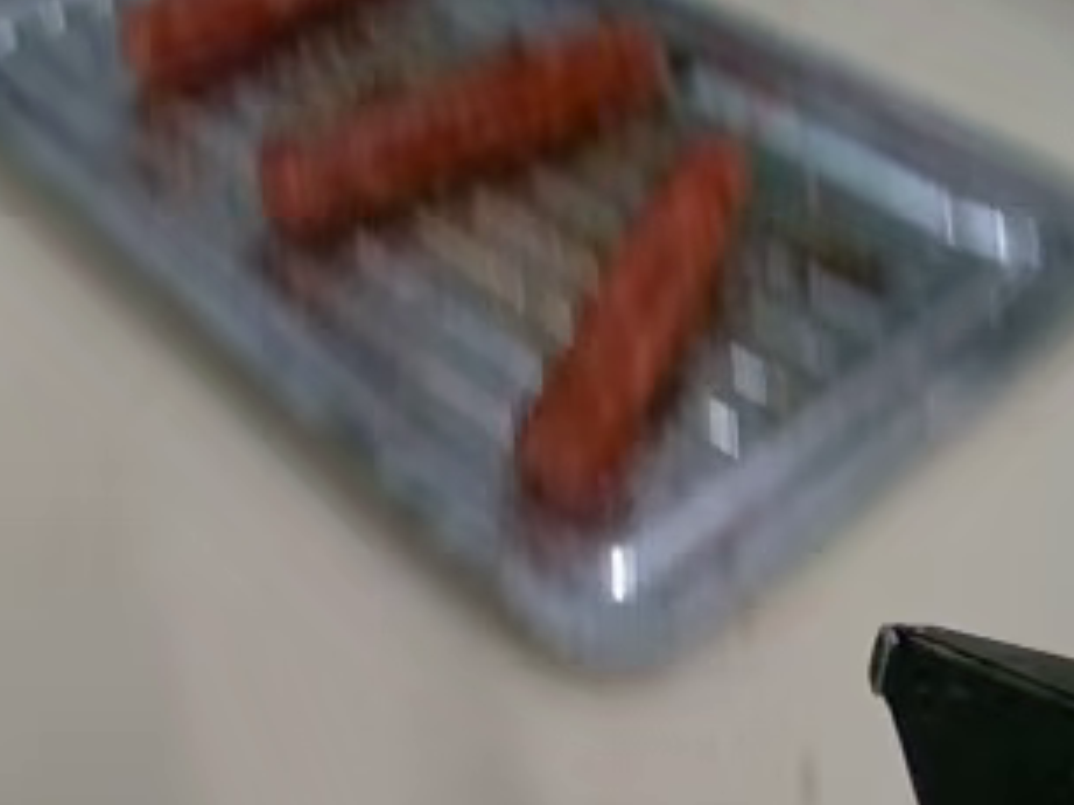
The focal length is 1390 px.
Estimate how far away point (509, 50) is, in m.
0.301
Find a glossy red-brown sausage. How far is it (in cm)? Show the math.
Location: (641, 320)
Endpoints: (588, 299), (688, 350)
Size in pixels = sqrt((688 - 588)**2 + (350 - 299)**2) = 112 px
Physical size ~ 1.9 cm
Depth = focal length * physical size / size in pixels = 1390 * 1.9 / 112 = 23.6 cm
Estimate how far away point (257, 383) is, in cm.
25.4
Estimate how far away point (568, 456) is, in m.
0.216
